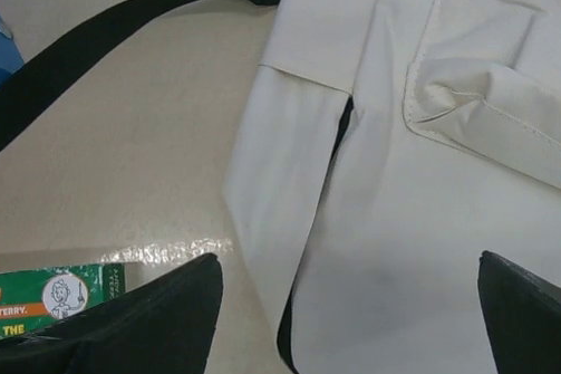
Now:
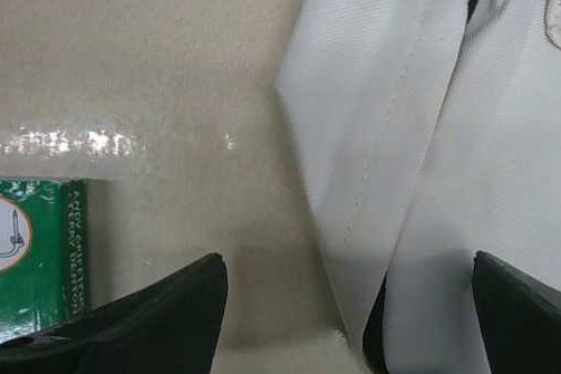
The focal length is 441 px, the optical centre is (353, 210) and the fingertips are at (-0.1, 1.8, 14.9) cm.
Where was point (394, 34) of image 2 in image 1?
[291, 151]
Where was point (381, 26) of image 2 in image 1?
[283, 148]
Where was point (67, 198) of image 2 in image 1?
[108, 273]
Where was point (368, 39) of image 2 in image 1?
[276, 159]
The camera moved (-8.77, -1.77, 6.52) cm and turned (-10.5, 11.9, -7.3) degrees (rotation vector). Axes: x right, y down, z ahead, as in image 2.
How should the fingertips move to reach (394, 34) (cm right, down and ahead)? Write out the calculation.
Match in image 1: (291, 151)
Lens distortion: small
With the camera's turn undone = (291, 151) rotated by (10.5, -11.9, 7.3) degrees = (203, 46)
Shift in x = 203 - 394 = -191 px
Pixels from centre = 203 - 353 = -150 px
Depth = (focal length × move right - pixels from centre × move ahead) / shift = (441 × (-8.77) - (-150) × 6.52) / (-191) = (-3867.57 - (-978)) / (-191) = -2889.57 / (-191) = 15.1 cm
Right of the camera = (x - centre x) × depth / focal length = (394 - 353) × 15.1 / 441 = 1.4 cm
Down from the camera = (y - centre y) × depth / focal length = (34 - 210) × 15.1 / 441 = -6.0 cm
From the fingertips = (right, down, depth) - fingertips = (1.4, -6.0, 15.1) - (-0.1, 1.8, 14.9) = (1.5, -7.8, 0.2) cm
Would closing now pinch that exact spot? no
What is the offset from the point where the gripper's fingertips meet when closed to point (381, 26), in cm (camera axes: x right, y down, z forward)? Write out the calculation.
Match in image 1: (283, 148)
Lens distortion: small
With the camera's turn undone = (283, 148) rotated by (10.5, -11.9, 7.3) degrees = (194, 40)
Shift in x = 194 - 381 = -187 px
Pixels from centre = 194 - 353 = -159 px
Depth = (focal length × move right - pixels from centre × move ahead) / shift = (441 × (-8.77) - (-159) × 6.52) / (-187) = (-3867.57 - (-1036.68)) / (-187) = -2830.89 / (-187) = 15.1 cm
Right of the camera = (x - centre x) × depth / focal length = (381 - 353) × 15.1 / 441 = 1.0 cm
Down from the camera = (y - centre y) × depth / focal length = (26 - 210) × 15.1 / 441 = -6.3 cm
From the fingertips = (right, down, depth) - fingertips = (1.0, -6.3, 15.1) - (-0.1, 1.8, 14.9) = (1.1, -8.1, 0.2) cm
Would closing now pinch that exact spot? no
